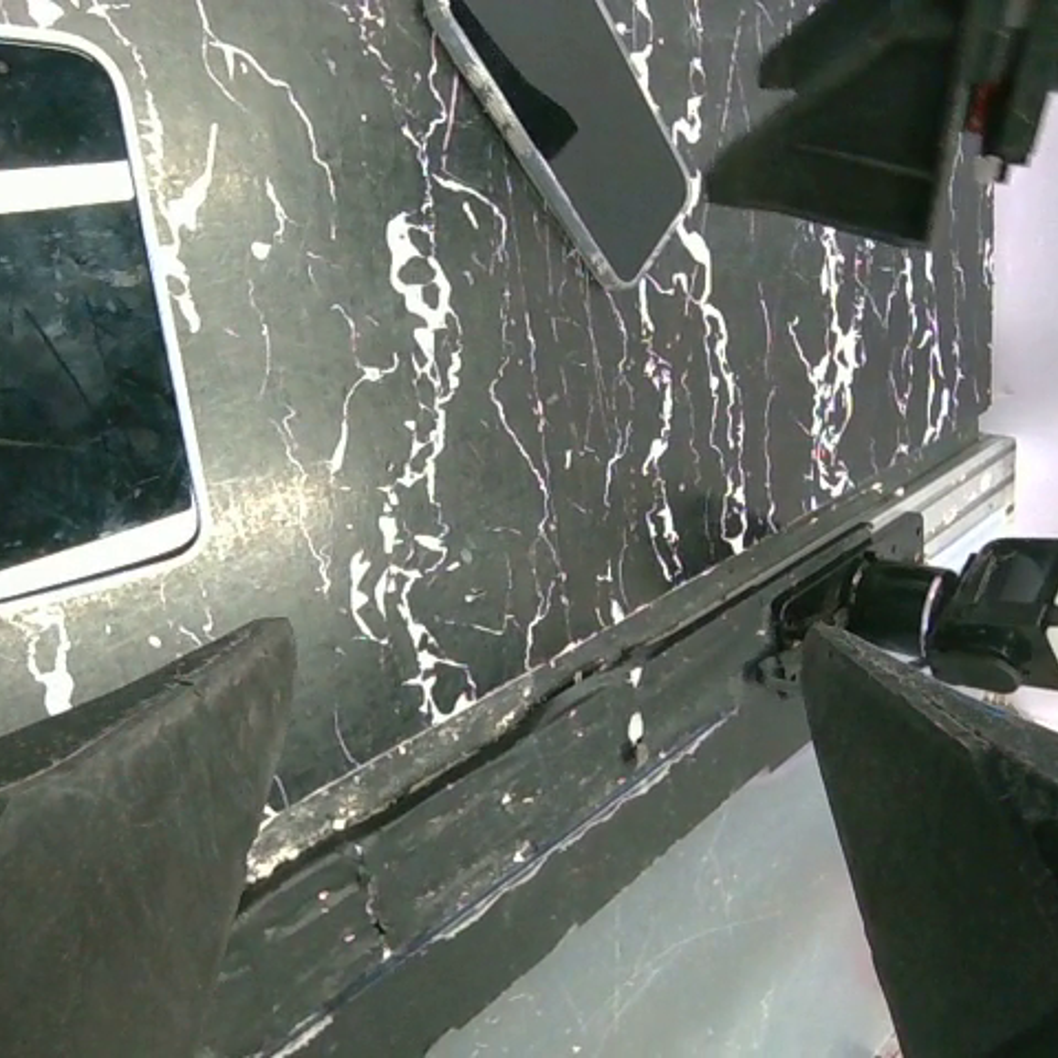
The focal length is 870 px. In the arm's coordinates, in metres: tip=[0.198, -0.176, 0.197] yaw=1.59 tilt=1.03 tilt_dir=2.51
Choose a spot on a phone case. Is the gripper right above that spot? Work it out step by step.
Phone case: pixel (448, 38)
Spot straight below the gripper: (169, 544)
Offset right in the picture ≈ 0.108 m
Offset up in the picture ≈ 0.179 m
Picture right, in the arm's axes = (cos(yaw), sin(yaw)) = (cos(1.59), sin(1.59)) = (-0.019, 1.000)
Picture up, in the arm's axes = (-sin(yaw), cos(yaw)) = (-1.000, -0.019)
Move = offset right · picture right + offset up · picture up = 0.108 · (-0.019, 1.000) + 0.179 · (-1.000, -0.019) = (-0.181, 0.105) m
Target = tip + move = (0.198, -0.176) + (-0.181, 0.105) = (0.017, -0.071) m
Length of the move = √((-0.181)² + 0.105²) = 0.209 m
Lined up (within 0.02 m)? 0.209 ≥ 0.02, so no
